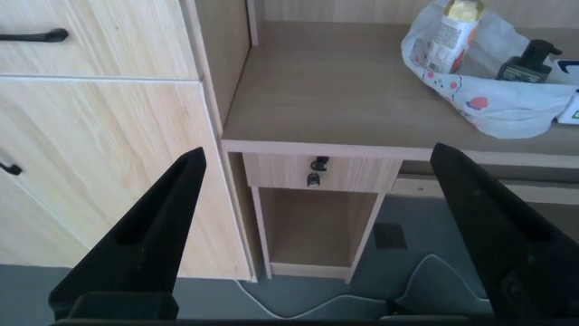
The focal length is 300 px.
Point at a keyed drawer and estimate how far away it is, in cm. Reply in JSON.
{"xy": [363, 175], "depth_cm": 57.1}
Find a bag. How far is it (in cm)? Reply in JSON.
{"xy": [511, 109], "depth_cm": 48.1}
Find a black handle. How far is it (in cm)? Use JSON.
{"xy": [57, 35], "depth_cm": 36.6}
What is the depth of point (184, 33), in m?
0.37
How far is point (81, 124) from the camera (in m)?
0.48
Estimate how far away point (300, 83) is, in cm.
60.5
